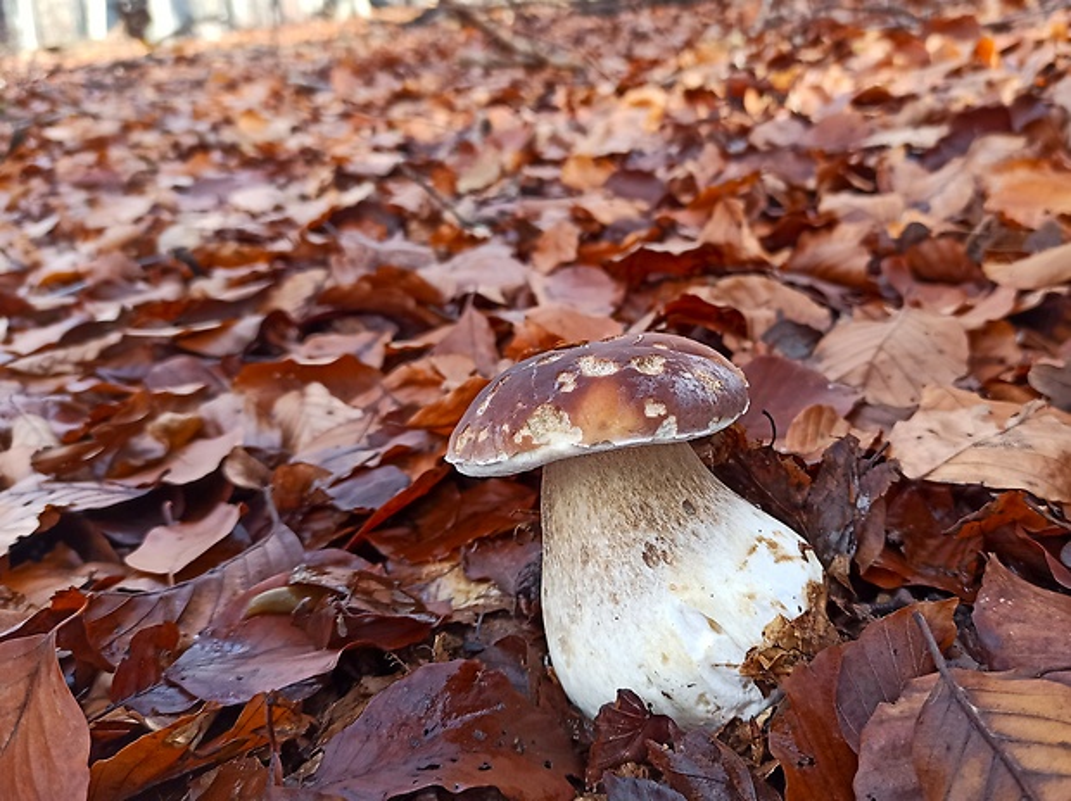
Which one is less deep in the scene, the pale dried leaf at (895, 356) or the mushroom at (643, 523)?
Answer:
the mushroom
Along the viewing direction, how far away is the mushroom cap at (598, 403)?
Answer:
approx. 32.4 centimetres
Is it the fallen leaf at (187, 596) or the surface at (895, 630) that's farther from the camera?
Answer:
the fallen leaf at (187, 596)
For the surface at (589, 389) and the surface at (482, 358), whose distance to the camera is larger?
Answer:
the surface at (482, 358)
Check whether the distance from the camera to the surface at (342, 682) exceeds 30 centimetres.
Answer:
yes
